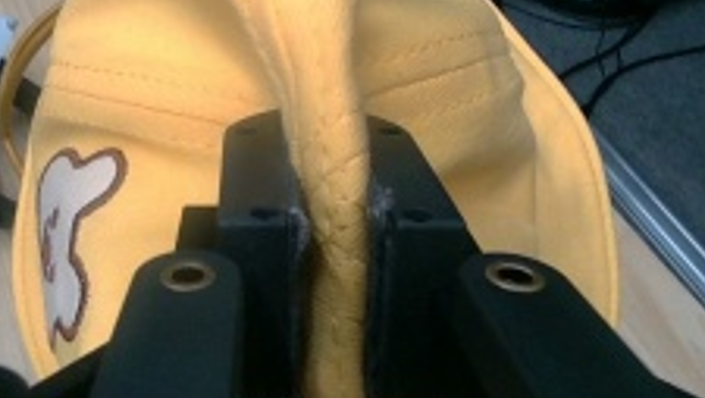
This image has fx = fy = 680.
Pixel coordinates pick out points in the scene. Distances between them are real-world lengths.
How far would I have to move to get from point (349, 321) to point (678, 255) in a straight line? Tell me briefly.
Approximately 1.372 m.
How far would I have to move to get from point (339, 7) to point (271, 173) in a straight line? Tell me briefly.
Approximately 0.024 m.
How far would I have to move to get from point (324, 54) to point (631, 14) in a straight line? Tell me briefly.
Approximately 1.832 m.
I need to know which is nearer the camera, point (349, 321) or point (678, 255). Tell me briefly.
point (349, 321)
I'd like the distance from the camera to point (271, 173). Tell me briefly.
The camera is 0.088 m from point (271, 173).
